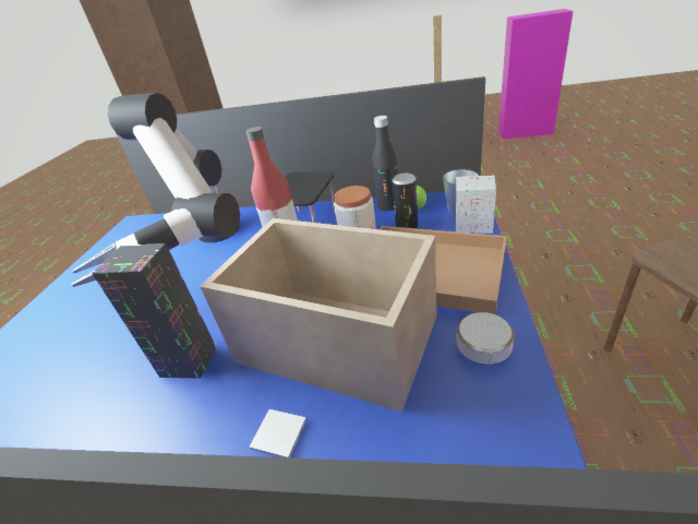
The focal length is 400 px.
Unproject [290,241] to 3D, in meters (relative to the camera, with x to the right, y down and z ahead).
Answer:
(-0.107, -0.037, 0.726)

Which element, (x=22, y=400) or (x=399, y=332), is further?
(x=22, y=400)

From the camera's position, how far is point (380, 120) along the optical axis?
3.008 feet

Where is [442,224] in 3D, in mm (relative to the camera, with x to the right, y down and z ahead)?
(223, -90, 948)

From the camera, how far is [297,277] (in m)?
0.779

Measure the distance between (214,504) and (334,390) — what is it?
1.173 feet

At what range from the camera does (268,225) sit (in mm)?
708

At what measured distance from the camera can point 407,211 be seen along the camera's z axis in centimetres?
89.3

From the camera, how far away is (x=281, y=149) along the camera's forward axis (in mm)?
1204

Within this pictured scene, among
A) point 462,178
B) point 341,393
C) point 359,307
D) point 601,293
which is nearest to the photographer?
point 341,393

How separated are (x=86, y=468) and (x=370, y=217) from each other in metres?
0.699

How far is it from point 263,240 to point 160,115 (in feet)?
1.184

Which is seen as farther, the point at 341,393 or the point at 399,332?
the point at 341,393

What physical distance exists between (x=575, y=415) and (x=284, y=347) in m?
1.270

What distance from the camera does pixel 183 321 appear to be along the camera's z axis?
624mm

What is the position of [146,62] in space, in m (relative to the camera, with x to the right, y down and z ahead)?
(-1.206, -1.186, 2.367)

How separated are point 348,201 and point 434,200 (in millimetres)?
304

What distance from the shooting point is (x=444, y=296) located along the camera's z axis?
0.705 meters

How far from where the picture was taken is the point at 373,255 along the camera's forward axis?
26.16 inches

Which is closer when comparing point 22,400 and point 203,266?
point 22,400

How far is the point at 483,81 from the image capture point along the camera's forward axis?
1033 mm

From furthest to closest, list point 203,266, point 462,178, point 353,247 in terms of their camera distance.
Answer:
point 203,266 → point 462,178 → point 353,247

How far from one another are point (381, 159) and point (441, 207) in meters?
0.198
